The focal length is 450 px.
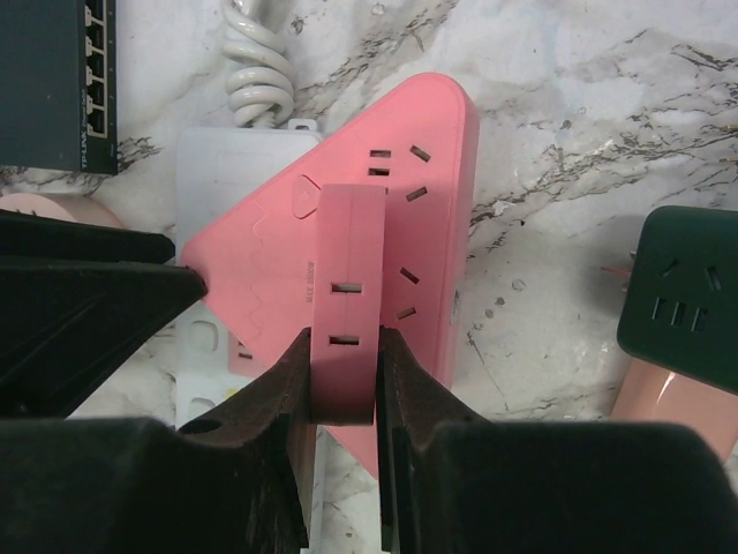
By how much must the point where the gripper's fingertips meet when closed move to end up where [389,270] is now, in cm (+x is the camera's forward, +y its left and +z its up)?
(1.0, -1.2, 2.3)

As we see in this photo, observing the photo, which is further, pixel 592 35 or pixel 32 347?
pixel 592 35

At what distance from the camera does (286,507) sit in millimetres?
88

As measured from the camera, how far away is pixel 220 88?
0.237 meters

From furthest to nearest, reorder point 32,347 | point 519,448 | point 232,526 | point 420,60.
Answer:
point 420,60, point 32,347, point 232,526, point 519,448

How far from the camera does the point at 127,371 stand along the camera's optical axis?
0.283 metres

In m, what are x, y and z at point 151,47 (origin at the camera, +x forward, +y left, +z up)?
(0.244, 0.121, 0.127)

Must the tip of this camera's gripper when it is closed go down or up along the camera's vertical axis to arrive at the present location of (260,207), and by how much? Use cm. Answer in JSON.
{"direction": "up", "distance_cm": 4.7}

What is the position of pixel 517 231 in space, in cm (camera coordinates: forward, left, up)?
(21.1, -6.7, 2.3)

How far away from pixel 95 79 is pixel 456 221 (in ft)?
0.708

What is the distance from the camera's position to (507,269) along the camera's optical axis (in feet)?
0.703

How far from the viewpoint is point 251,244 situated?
0.177 metres

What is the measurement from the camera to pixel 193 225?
219mm

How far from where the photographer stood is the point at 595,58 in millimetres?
192

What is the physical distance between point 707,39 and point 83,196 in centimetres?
32.4

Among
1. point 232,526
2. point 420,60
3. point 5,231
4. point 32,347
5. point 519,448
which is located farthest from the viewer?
point 420,60

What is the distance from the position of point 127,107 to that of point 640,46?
10.24 inches

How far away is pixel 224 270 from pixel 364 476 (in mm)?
143

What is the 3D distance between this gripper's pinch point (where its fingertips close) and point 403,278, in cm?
2.7

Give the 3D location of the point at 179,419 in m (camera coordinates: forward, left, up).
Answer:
(0.240, 0.103, -0.074)

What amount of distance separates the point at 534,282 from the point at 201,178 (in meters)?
0.165

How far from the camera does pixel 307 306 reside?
0.174m

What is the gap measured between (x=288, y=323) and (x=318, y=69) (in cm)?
12.9

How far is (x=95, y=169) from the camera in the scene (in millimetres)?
246

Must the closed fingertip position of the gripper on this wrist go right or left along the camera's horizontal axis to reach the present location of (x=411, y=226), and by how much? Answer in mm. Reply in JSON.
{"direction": "right", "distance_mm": 19}

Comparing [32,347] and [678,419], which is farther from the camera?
[678,419]

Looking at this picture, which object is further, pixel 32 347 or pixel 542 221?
pixel 542 221
